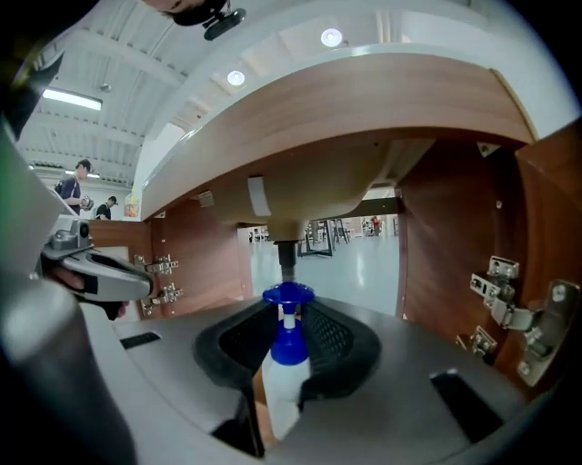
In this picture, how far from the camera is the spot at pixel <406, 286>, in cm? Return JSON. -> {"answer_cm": 28.0}
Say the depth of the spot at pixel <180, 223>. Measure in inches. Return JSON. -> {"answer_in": 12.2}
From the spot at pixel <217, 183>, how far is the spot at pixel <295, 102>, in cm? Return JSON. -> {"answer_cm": 8.5}
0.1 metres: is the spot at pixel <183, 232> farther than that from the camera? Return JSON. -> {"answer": true}
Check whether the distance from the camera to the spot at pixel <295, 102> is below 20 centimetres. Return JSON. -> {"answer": true}
